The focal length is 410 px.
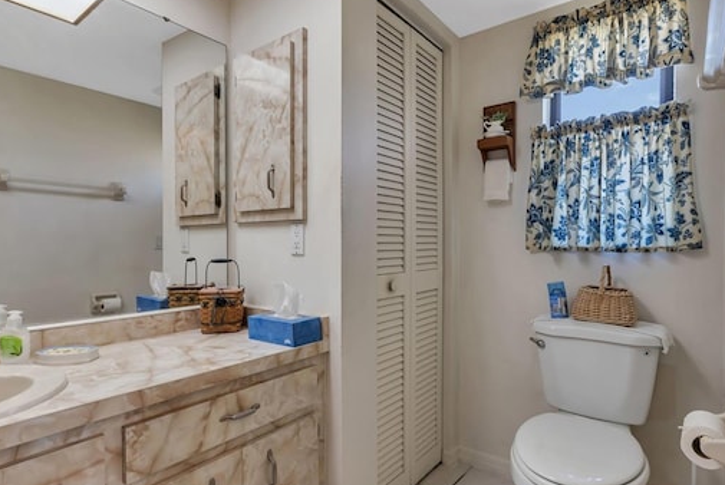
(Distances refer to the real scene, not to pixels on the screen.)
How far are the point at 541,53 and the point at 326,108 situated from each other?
114 cm

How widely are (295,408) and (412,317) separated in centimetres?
76

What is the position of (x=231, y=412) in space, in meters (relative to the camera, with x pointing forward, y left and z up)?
(1.19, 0.38, -0.51)

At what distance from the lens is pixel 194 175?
1829 mm

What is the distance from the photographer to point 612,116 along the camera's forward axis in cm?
174

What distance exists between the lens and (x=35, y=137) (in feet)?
4.47

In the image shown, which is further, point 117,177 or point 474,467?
point 474,467

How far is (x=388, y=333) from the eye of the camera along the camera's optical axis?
5.82 feet

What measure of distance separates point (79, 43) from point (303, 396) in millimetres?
1467

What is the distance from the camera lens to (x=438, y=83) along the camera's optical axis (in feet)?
7.11

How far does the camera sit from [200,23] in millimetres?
1820

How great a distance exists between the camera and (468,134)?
86.3 inches

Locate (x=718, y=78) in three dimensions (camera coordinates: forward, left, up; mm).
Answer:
(776, -687, 315)

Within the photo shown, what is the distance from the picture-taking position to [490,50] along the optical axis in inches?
84.7

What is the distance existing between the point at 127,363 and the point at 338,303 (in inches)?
26.8

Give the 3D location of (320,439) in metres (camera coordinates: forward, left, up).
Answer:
(1.47, 0.15, -0.73)

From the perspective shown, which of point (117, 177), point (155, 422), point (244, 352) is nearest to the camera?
point (155, 422)

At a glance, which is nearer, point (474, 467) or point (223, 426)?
point (223, 426)

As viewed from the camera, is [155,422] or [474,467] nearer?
[155,422]

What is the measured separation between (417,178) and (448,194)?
0.92 ft

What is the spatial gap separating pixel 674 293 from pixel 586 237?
40 centimetres

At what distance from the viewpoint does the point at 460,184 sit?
2208mm

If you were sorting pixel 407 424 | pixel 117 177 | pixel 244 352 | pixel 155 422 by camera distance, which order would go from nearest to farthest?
1. pixel 155 422
2. pixel 244 352
3. pixel 117 177
4. pixel 407 424
